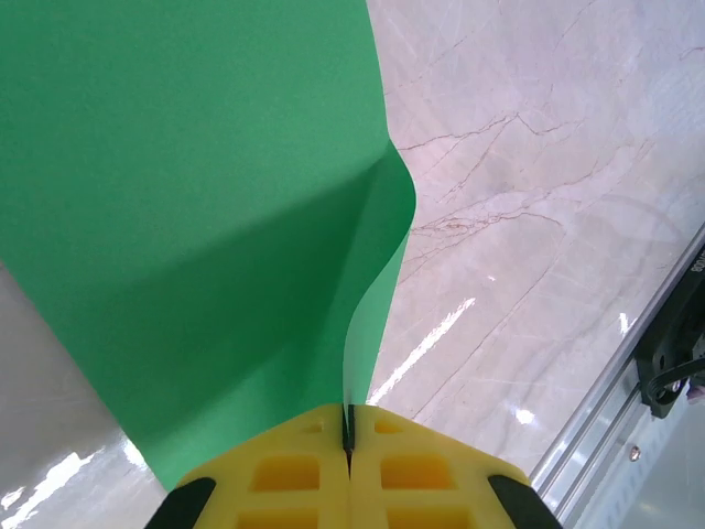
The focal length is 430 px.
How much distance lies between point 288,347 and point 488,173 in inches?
3.67

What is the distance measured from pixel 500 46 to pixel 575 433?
203 millimetres

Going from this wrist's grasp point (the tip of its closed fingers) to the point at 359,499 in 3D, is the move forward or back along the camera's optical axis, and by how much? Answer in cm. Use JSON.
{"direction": "back", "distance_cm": 3.5}

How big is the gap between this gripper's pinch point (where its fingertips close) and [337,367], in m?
0.037

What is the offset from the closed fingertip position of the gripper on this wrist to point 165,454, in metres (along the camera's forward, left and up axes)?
(0.010, 0.044, -0.010)

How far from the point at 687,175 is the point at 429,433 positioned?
0.928ft

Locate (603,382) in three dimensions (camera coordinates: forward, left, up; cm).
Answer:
(24.5, -14.7, -6.7)

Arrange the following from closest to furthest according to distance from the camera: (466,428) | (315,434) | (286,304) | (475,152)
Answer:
(315,434)
(286,304)
(475,152)
(466,428)

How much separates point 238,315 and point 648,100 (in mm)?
228

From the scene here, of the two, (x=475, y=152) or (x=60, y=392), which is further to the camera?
(x=475, y=152)

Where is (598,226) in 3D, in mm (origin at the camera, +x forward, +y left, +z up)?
(208, -122, 19)

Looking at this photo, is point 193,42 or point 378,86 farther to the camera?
point 378,86

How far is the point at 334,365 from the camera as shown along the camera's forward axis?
129 mm

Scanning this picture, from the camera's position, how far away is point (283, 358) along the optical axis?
0.387ft

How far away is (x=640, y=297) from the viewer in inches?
9.99

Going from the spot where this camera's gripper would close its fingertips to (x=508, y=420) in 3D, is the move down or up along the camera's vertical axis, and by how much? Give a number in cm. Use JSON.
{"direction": "down", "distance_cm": 3.4}

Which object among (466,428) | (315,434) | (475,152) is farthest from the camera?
(466,428)

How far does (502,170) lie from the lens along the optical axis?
158mm

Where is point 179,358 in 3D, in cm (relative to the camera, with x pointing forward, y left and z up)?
(10.0, 3.9, -2.2)

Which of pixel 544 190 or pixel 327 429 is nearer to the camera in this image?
pixel 327 429

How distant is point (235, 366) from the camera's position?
109 mm

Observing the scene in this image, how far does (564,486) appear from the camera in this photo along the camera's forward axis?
240mm

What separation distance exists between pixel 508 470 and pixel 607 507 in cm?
29.5

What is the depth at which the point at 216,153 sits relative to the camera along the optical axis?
0.319 feet

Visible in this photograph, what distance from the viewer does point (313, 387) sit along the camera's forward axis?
125 mm

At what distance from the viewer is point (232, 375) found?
0.359 ft

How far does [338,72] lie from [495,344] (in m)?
0.121
